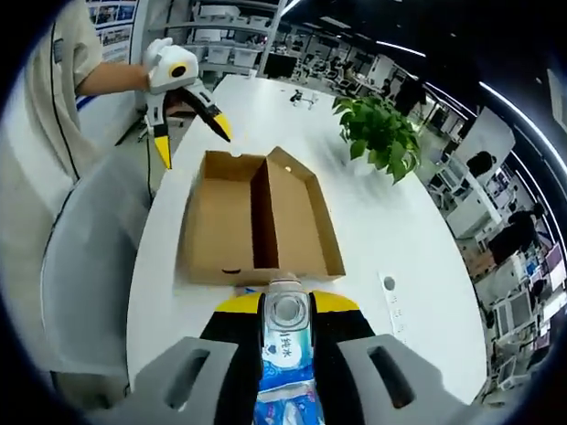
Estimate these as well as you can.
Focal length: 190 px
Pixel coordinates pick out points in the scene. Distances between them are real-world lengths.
Euclidean point (173, 209)–point (248, 64) ... 85.0 in
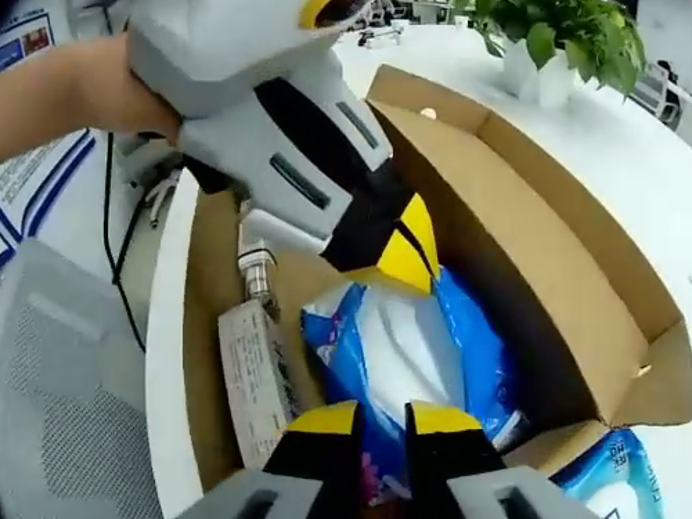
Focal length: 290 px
Euclidean point (187, 460)–point (552, 346) ... 9.7 in
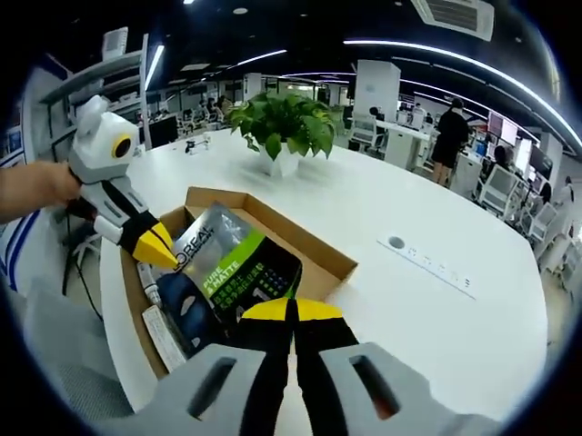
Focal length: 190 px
Euclidean point (139, 290)–point (274, 75) ... 289.5 in
